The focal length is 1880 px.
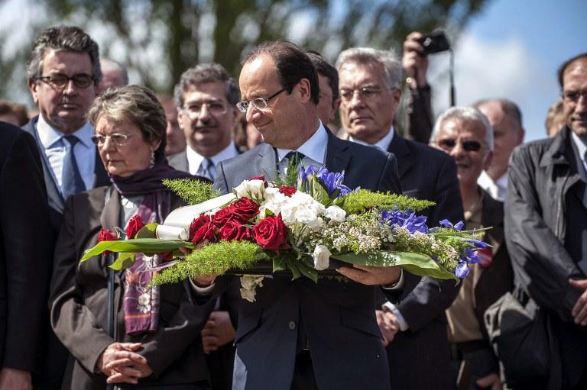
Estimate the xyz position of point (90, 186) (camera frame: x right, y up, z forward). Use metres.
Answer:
(-1.38, 0.06, 12.78)

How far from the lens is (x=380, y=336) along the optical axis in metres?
8.74

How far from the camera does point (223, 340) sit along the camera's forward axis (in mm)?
11789

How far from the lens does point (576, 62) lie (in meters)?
13.8

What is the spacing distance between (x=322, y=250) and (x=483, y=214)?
21.2 ft

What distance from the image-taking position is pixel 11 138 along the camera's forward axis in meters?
10.8

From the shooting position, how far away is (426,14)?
35156mm

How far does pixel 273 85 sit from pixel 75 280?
278cm

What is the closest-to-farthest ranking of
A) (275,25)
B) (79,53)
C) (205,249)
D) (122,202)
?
(205,249), (122,202), (79,53), (275,25)

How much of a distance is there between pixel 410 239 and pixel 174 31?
27.1 meters

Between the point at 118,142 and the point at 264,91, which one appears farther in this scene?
the point at 118,142

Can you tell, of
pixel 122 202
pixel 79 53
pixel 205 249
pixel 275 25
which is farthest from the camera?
pixel 275 25

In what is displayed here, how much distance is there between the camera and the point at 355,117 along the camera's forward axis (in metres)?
12.8

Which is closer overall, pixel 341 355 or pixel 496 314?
pixel 341 355

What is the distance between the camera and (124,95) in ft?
38.3

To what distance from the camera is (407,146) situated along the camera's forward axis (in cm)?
1227

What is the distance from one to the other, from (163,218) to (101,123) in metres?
0.85

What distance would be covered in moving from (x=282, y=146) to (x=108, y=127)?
256cm

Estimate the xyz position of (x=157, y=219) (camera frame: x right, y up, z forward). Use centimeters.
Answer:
(-80, -14, 1103)

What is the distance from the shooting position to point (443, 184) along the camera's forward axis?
1180 centimetres

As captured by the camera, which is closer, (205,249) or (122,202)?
(205,249)

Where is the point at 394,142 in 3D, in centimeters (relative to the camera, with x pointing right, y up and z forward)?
(66, 35, 1245)

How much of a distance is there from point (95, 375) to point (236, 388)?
2239 millimetres
